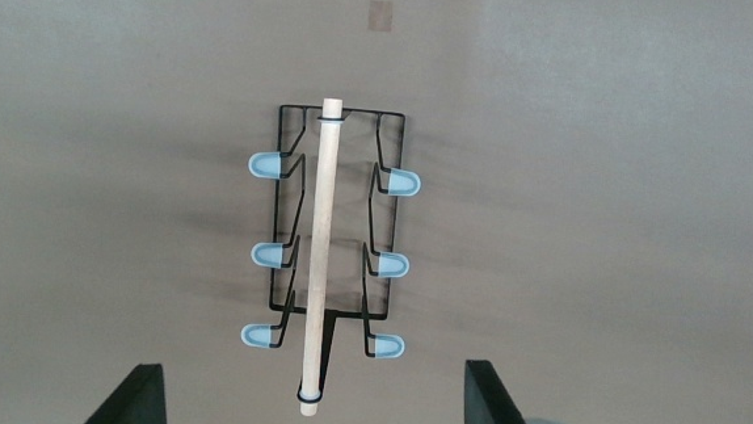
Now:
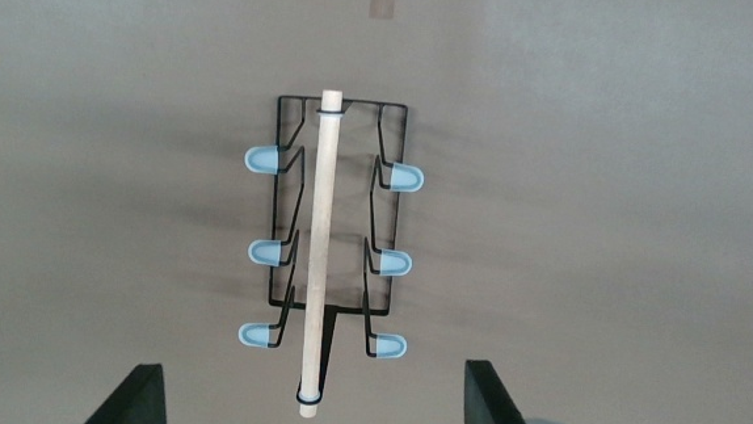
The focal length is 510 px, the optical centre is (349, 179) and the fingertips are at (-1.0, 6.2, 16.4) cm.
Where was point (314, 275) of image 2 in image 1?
[314, 276]
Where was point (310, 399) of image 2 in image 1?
[310, 398]
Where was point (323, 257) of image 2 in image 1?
[323, 259]
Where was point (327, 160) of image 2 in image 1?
[328, 165]
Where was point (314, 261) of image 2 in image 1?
[314, 262]
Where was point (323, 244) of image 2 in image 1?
[324, 246]
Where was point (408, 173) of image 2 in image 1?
[406, 178]
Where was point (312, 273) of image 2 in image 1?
[313, 274]
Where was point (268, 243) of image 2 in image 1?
[270, 246]
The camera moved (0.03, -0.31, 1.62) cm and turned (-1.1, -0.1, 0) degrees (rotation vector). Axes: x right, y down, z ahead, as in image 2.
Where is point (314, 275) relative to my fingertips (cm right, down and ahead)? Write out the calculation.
Same point in image 1: (314, 276)
Lens distortion: small
Corrected for the turn = (314, 276) rotated by (1.1, 0.1, 0) degrees = (315, 266)
Disparity in y = 266 − 275 = -9 px, too small to triangulate
Depth ≈ 36.2 cm
Right of the camera = (x − centre x) × depth ÷ focal length = (314 − 349) × 36.2 ÷ 510 = -2.5 cm
Down from the camera = (y − centre y) × depth ÷ focal length = (275 − 179) × 36.2 ÷ 510 = 6.8 cm
Offset = (right, down, depth) − fingertips = (-2.5, 6.8, 36.2) − (-1.0, 6.2, 16.4) = (-1.5, 0.6, 19.8) cm
Between the fingers? no
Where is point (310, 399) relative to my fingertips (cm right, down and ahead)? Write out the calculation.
Same point in image 1: (310, 398)
Lens distortion: small
Corrected for the turn = (310, 398) rotated by (1.1, 0.1, 0) degrees = (311, 386)
Disparity in y = 386 − 399 = -13 px
Pixels from centre = 386 − 179 = 207 px
Depth = (focal length × move down − pixels from centre × move ahead) ÷ disparity = (510 × (-0.31) − 207 × 1.62) ÷ (-13) = (-158.1 − 335.34) ÷ (-13) = -493.44 ÷ (-13) = 38.0 cm
Right of the camera ≈ -2.9 cm
Down from the camera ≈ 16.5 cm
Offset = (right, down, depth) − fingertips = (-2.9, 16.5, 38.0) − (-1.0, 6.2, 16.4) = (-1.9, 10.3, 21.6) cm
Between the fingers? no
